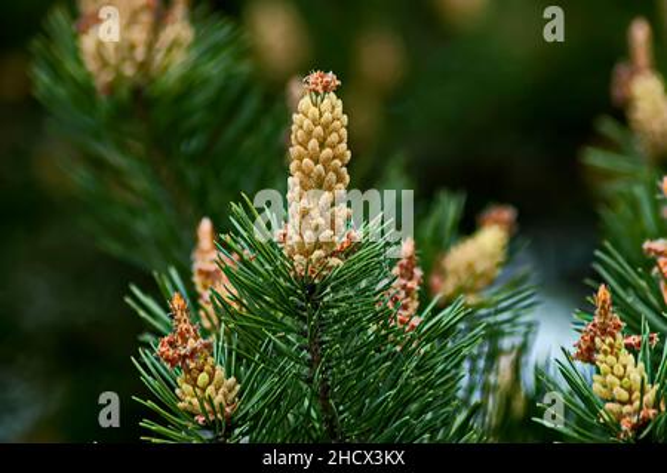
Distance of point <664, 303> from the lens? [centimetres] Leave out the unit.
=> 41.7
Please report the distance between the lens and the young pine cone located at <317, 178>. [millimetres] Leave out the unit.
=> 365
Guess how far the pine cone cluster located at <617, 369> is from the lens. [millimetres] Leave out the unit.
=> 360
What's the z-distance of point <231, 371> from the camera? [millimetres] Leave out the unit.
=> 388
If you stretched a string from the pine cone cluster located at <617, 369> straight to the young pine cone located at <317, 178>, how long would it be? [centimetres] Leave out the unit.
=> 8.5
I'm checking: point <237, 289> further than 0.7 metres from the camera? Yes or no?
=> No.
